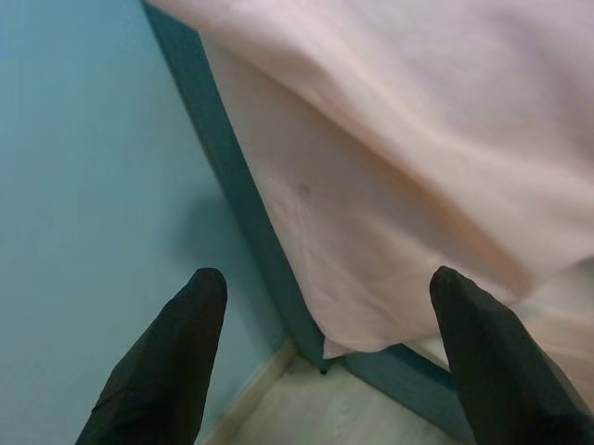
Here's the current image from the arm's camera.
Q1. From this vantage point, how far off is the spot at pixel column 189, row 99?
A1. Around 40.2 centimeters

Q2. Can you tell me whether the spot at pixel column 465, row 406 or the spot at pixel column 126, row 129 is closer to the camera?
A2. The spot at pixel column 465, row 406

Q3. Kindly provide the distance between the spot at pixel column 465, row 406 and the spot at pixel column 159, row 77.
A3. Around 39.9 centimeters

